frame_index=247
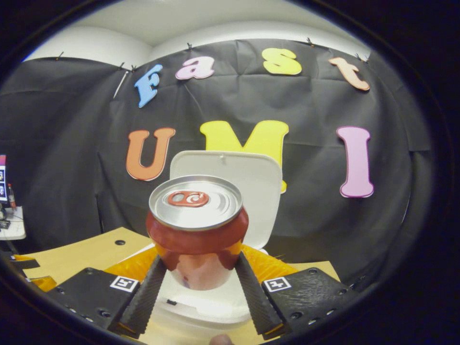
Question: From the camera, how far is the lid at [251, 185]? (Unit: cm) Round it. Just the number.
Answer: 24

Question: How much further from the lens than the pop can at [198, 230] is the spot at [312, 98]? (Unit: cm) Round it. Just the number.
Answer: 43

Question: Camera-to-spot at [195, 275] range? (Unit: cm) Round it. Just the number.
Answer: 9

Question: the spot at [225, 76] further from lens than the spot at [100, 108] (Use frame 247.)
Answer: No

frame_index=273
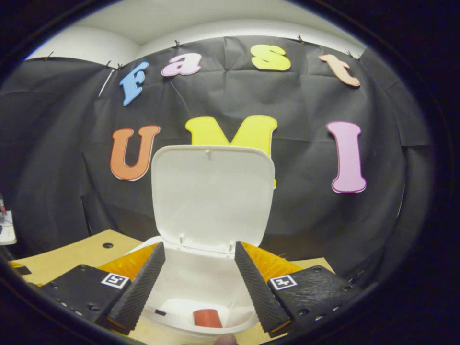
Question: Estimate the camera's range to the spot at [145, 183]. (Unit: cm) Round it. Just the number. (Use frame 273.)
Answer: 60

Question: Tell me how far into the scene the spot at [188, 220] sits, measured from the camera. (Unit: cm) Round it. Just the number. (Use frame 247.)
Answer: 7

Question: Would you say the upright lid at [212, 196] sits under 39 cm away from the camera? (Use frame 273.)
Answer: Yes

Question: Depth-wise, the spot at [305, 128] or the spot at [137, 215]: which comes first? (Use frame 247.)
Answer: spot at [305, 128]

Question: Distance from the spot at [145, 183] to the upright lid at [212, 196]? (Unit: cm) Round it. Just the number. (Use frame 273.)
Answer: 51

